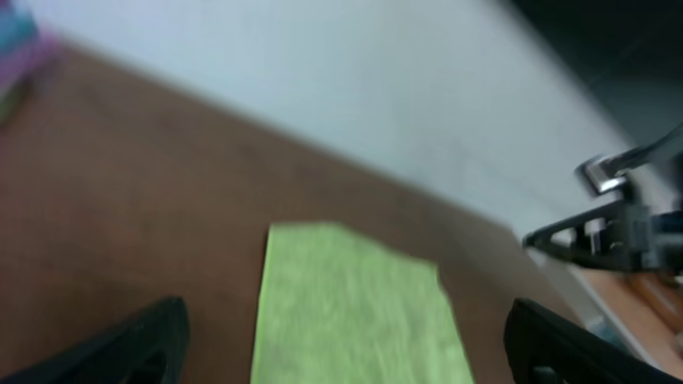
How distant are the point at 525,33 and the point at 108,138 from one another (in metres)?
0.692

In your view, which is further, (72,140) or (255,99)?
(255,99)

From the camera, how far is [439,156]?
2.598 feet

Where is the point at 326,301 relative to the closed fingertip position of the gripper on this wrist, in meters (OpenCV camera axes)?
(-0.019, 0.092, 0.306)

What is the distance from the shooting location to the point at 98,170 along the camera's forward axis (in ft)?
1.130

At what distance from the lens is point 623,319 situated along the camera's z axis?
1.107 metres

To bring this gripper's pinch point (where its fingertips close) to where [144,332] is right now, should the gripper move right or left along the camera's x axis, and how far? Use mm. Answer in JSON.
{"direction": "left", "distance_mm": 43}

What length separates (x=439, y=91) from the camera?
2.213 feet

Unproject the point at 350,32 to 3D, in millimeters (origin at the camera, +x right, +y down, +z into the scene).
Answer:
(12, -260, 561)

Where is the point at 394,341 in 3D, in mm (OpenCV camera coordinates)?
(62, 181, 419)

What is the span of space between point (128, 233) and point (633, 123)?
3.766 feet

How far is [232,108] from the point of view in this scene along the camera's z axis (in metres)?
0.594

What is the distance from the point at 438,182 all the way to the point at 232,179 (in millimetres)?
548

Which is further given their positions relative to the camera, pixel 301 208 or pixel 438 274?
pixel 438 274

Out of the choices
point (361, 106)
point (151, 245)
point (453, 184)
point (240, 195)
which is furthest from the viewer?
point (453, 184)

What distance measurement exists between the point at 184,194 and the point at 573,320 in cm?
93.9

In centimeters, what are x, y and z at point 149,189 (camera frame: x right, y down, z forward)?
(-20.5, -0.3, 36.5)

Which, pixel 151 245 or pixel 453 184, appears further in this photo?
pixel 453 184

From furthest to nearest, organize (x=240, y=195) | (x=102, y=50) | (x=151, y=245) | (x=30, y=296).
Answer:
(x=102, y=50) > (x=240, y=195) > (x=151, y=245) > (x=30, y=296)

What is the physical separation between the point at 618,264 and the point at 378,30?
462 millimetres

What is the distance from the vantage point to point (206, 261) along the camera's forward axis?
1.125 ft

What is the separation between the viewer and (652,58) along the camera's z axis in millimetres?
776

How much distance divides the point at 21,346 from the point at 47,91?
0.290 metres

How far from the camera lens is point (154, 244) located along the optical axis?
12.70 inches

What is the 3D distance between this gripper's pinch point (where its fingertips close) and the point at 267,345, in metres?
0.257

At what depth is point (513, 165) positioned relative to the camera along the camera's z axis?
879 millimetres

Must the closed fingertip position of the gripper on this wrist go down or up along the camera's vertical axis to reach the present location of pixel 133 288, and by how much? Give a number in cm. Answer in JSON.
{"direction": "down", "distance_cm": 4.5}
